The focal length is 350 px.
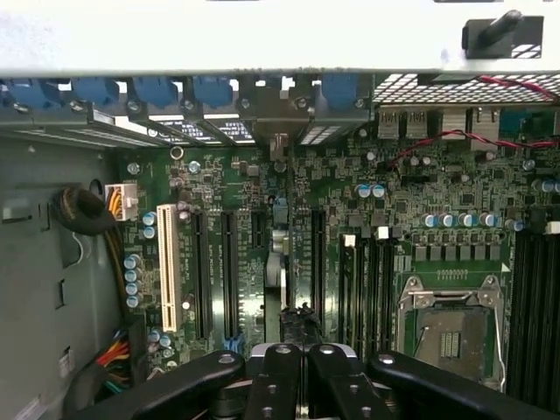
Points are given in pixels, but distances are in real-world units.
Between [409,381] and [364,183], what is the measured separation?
6.31 inches

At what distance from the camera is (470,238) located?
23.9cm

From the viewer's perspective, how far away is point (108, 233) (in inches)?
8.99

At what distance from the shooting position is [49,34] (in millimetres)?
82

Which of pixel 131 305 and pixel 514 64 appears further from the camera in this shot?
pixel 131 305

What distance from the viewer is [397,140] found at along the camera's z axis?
232mm

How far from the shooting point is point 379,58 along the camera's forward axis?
0.084m

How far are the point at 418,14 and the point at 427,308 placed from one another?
21.1 cm

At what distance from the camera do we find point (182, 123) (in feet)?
0.472

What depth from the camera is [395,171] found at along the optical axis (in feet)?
0.754

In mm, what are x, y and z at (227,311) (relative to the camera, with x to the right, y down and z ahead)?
(-36, 69, 243)

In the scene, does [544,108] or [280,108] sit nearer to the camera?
[280,108]

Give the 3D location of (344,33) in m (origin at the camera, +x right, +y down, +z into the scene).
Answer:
(0.016, -0.044, 0.082)

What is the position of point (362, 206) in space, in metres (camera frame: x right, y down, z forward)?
(0.057, -0.005, 0.237)

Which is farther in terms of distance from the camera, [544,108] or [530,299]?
[530,299]

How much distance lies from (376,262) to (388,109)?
0.101 meters

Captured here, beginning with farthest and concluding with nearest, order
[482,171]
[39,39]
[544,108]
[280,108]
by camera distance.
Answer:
1. [482,171]
2. [544,108]
3. [280,108]
4. [39,39]

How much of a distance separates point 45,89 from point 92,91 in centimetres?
1.6

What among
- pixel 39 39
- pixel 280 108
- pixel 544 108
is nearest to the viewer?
pixel 39 39

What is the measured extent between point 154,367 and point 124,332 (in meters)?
0.044

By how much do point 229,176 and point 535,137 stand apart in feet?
0.690

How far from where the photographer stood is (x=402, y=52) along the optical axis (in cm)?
8.3

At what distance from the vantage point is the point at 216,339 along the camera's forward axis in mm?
247
